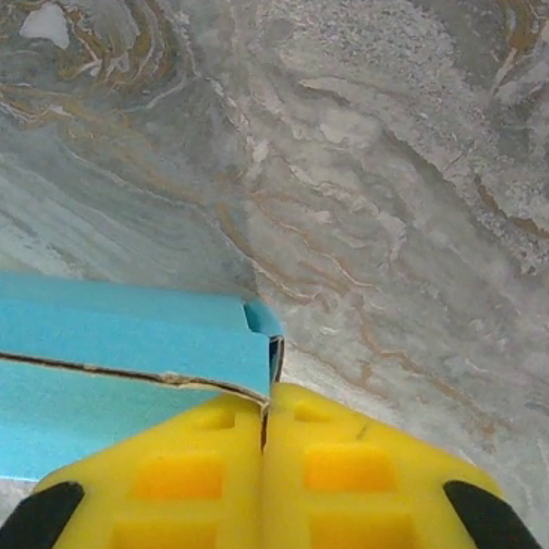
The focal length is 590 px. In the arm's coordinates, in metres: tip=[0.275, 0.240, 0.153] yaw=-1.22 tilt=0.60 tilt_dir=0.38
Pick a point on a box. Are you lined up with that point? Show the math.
Box: pixel (12, 376)
Where the gripper would land, going straight down: (271, 345)
Error right in the picture ~ -0.041 m
Error up in the picture ~ 0.008 m (measured in the arm's xy plane; from this camera angle, the point appears below the landing spot)
Picture right, in the arm's axes = (cos(yaw), sin(yaw)) = (cos(-1.22), sin(-1.22)) = (0.344, -0.939)
Picture up, in the arm's axes = (-sin(yaw), cos(yaw)) = (0.939, 0.344)
Move = error right * picture right + error up * picture up = -0.041 * (0.344, -0.939) + 0.008 * (0.939, 0.344) = (-0.007, 0.041) m
New position = tip + move = (0.275, 0.240) + (-0.007, 0.041) = (0.268, 0.281) m
Length of the move = sqrt((-0.007)**2 + 0.041**2) = 0.042 m
Lined up (within 0.02 m)? 0.042 >= 0.02, so no
